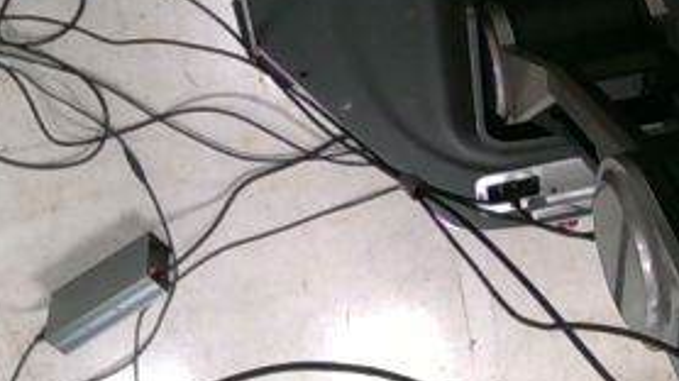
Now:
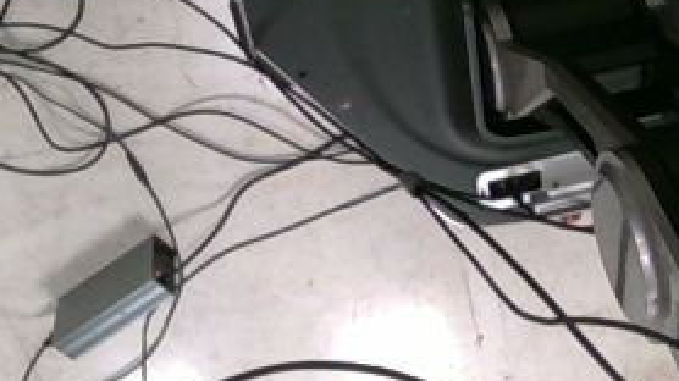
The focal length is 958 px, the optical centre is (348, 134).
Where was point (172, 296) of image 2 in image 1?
[166, 293]
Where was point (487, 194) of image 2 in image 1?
[485, 198]
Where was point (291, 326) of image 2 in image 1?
[285, 325]
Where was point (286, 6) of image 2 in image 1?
[290, 5]
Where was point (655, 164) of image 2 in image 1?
[658, 171]
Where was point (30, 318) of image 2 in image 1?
[23, 312]
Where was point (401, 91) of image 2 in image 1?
[402, 93]
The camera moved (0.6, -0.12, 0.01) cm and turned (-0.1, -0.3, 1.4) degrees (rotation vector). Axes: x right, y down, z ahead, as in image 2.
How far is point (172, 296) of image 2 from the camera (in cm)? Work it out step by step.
Same point in image 1: (166, 293)
Lens distortion: small
With the camera's turn undone = (166, 293) rotated by (0.1, 0.3, -1.4) degrees = (175, 295)
Disparity in x = 175 − 172 = 3 px, too small to triangulate
Estimated depth ≈ 150.4 cm
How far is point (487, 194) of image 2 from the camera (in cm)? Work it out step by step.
Same point in image 1: (485, 198)
Lens distortion: small
With the camera's turn undone = (485, 198) rotated by (0.1, 0.3, -1.4) degrees = (492, 193)
Disparity in x = 492 − 487 = 5 px, too small to triangulate
Estimated depth ≈ 111.6 cm
